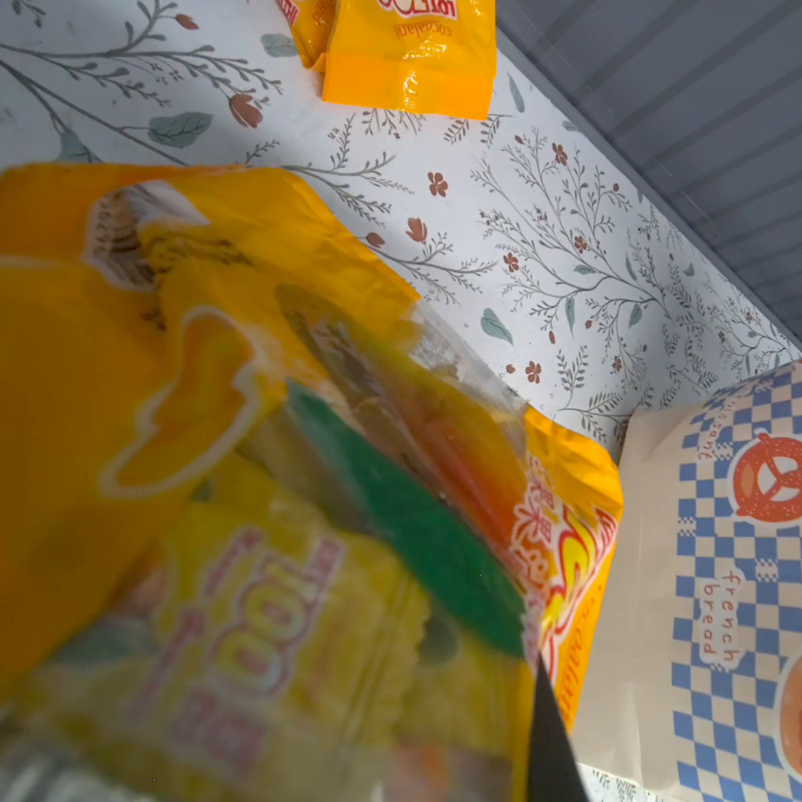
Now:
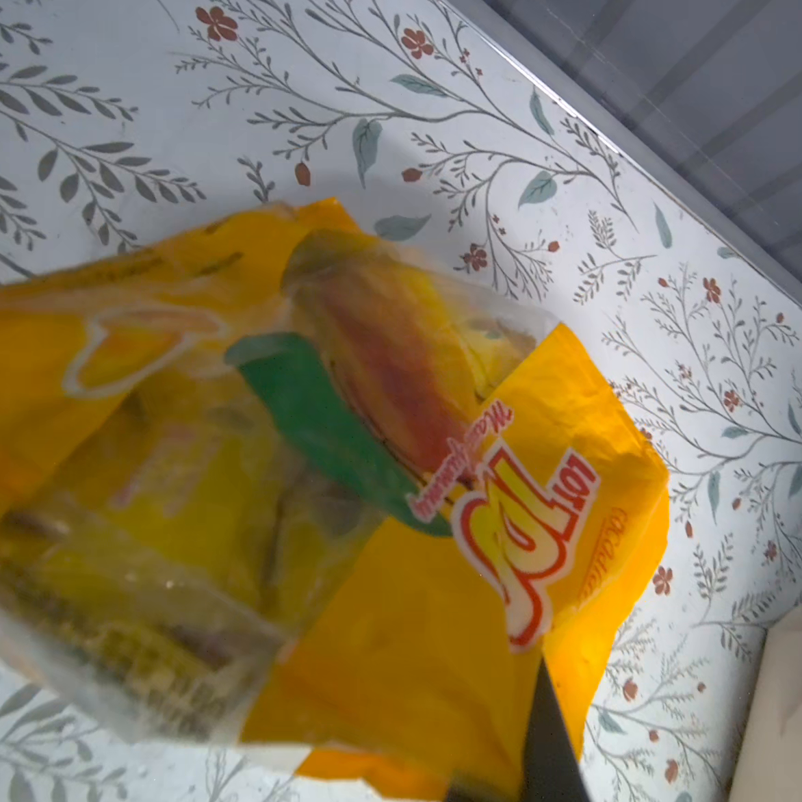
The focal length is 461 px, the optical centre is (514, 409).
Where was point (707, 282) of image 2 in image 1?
[555, 147]
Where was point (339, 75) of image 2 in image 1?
out of view
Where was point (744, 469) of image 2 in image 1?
[593, 299]
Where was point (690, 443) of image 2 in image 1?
[549, 271]
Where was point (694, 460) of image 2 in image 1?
[553, 285]
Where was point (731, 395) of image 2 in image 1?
[580, 240]
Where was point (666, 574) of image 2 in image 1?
[536, 368]
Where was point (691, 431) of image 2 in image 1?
[549, 262]
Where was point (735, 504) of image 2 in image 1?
[588, 324]
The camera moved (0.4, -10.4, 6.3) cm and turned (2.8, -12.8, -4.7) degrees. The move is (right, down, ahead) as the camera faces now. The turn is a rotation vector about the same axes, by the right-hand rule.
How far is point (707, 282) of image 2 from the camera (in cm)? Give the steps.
Match in image 1: (555, 147)
Lens distortion: small, but non-square pixels can throw off triangulation
Depth by eye: about 33.4 cm
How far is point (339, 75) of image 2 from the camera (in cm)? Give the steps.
Match in image 1: out of view, so can't triangulate
Depth by eye: about 22.3 cm
